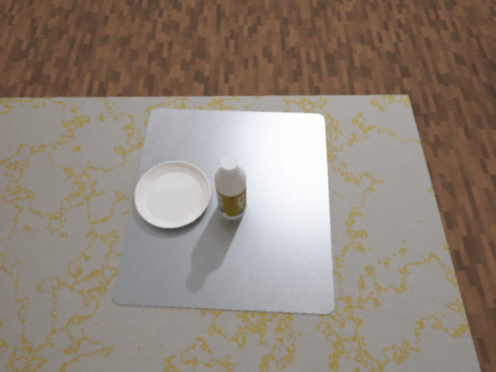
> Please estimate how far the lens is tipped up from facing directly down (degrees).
29
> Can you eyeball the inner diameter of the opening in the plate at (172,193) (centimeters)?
15.4
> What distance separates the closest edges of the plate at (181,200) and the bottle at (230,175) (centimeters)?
1.8
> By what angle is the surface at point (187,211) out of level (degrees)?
1
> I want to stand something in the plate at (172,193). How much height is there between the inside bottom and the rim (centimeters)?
1.6
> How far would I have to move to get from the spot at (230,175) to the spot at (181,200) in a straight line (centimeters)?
19.1
